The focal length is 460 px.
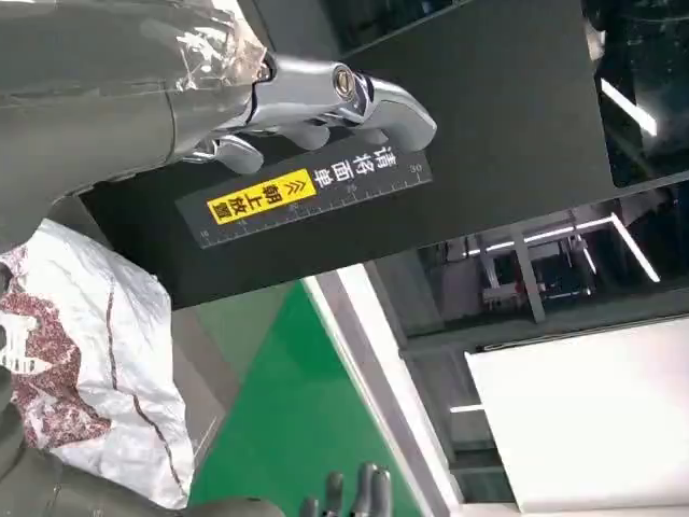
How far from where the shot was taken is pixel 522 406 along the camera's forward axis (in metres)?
2.963

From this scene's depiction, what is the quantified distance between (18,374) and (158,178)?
0.180m

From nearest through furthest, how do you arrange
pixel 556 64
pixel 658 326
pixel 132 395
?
1. pixel 556 64
2. pixel 132 395
3. pixel 658 326

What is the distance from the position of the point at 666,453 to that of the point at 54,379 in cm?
347.8

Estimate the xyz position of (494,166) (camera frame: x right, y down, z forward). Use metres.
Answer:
(0.101, -0.062, 0.317)

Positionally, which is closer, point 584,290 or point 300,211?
point 300,211

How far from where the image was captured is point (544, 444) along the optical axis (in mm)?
3022

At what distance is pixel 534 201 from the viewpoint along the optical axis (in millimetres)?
326

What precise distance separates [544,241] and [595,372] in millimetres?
815

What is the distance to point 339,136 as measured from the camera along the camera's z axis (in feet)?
1.068

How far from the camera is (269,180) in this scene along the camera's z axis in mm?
354

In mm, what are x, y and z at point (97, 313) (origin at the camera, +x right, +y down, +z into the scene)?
(-213, 48, 384)

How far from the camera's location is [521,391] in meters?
2.925

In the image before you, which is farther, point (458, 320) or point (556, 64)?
point (458, 320)

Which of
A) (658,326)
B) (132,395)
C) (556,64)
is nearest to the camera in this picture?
(556,64)

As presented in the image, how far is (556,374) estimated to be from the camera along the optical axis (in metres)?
2.824

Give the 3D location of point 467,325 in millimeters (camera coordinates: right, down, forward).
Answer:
(837, 460, 3197)

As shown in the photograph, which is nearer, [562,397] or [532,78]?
[532,78]

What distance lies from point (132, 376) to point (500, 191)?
340 mm

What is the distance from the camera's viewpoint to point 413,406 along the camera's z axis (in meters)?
3.442

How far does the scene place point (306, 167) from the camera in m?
0.343

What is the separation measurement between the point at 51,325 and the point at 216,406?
0.712ft

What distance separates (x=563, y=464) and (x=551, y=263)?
1.341m
